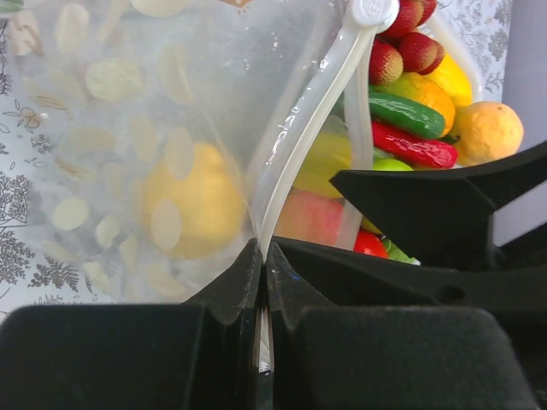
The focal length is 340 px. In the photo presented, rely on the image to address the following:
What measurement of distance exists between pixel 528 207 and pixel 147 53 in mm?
725

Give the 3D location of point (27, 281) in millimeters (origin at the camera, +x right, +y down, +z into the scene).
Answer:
(-218, 67, 302)

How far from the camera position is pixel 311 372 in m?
0.031

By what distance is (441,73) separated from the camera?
383 millimetres

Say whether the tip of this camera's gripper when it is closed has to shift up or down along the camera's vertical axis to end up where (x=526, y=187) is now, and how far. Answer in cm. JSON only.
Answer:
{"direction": "up", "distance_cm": 2.8}

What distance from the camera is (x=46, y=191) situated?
0.991 feet

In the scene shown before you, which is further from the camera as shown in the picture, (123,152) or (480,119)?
(480,119)

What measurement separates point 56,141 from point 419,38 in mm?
355

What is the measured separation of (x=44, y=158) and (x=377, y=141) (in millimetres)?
317

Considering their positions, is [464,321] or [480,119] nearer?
[464,321]

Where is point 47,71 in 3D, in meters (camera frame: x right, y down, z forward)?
(-0.193, -0.120, 0.291)

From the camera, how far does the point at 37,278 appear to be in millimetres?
306

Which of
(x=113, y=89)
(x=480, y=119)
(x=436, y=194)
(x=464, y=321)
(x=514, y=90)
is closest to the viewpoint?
(x=464, y=321)

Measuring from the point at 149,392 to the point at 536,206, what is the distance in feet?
2.652

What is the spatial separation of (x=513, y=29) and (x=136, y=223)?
0.785 m

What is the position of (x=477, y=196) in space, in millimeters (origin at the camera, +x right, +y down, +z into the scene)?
(113, -7, 178)

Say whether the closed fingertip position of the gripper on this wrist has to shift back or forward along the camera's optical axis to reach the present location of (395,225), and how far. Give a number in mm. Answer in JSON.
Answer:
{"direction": "forward", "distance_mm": 62}

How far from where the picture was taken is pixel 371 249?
34.9 centimetres

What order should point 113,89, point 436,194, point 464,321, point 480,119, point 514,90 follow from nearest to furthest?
1. point 464,321
2. point 436,194
3. point 113,89
4. point 480,119
5. point 514,90

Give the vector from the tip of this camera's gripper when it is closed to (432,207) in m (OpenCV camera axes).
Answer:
(0.098, -0.019, 0.044)

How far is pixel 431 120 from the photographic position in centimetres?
32.4

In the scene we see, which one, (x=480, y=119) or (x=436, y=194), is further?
(x=480, y=119)

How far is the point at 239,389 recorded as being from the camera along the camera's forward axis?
0.062 meters

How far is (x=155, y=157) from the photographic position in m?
0.326

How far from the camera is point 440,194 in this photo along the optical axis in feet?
0.618

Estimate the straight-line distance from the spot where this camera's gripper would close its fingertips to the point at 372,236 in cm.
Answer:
24.1

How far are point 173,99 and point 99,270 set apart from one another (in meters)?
0.185
